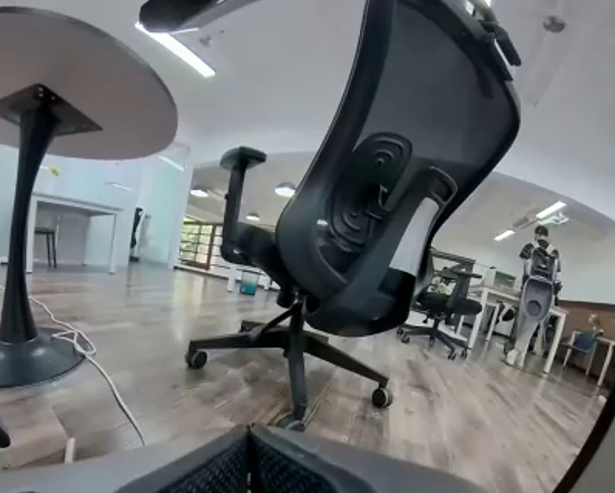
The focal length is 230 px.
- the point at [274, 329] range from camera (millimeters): 691
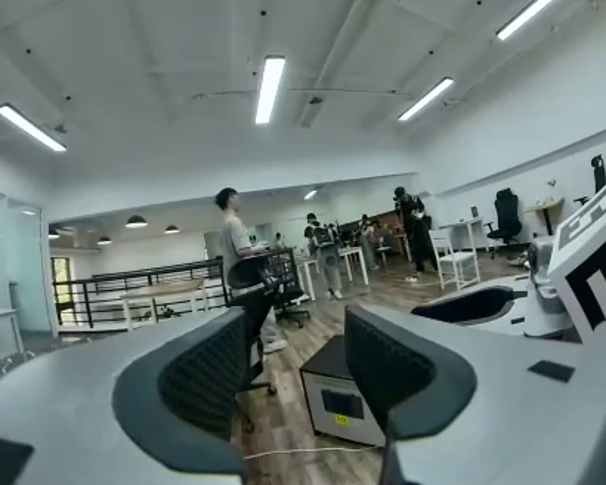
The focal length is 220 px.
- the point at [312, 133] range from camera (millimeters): 4179
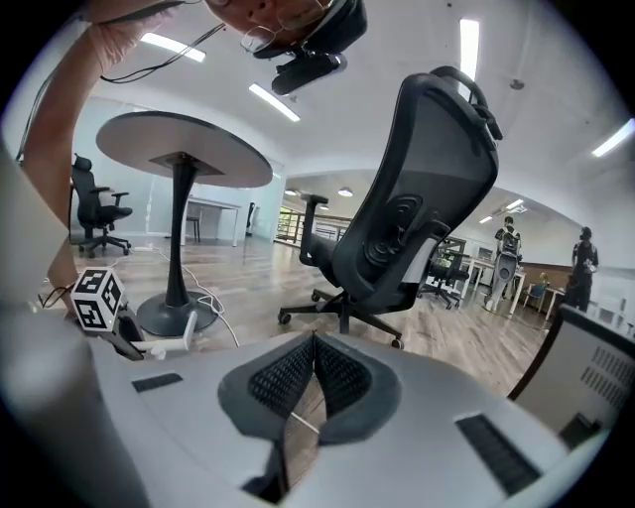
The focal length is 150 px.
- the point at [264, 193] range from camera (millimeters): 4148
